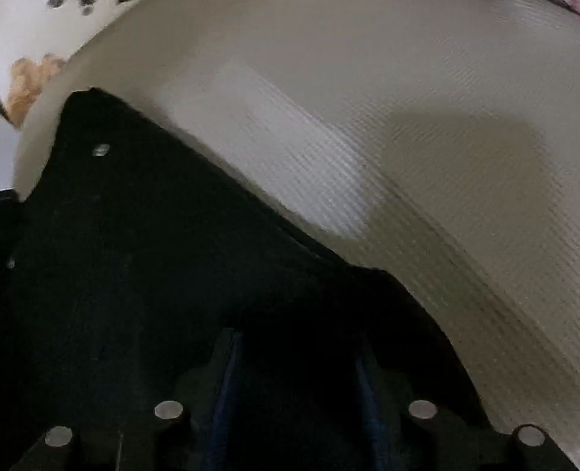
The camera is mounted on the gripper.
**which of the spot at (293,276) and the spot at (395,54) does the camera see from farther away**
the spot at (395,54)

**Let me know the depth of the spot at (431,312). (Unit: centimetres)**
13.0 cm

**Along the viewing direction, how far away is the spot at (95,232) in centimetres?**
18.7 cm

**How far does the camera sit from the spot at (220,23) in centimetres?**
31.3 cm

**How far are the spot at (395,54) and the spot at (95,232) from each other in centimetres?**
20.6 cm

